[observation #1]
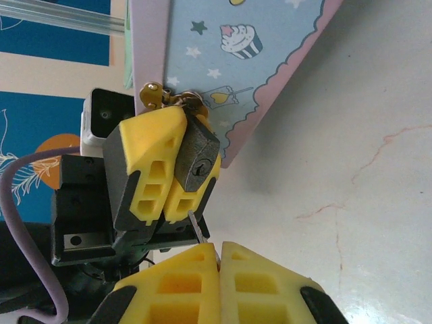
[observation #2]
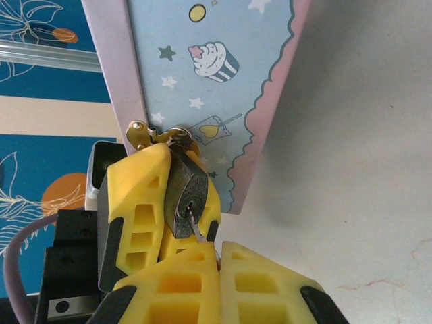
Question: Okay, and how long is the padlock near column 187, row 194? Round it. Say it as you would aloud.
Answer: four centimetres

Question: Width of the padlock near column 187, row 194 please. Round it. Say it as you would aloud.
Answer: two centimetres

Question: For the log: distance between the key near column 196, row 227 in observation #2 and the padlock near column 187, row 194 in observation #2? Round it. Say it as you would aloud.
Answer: two centimetres

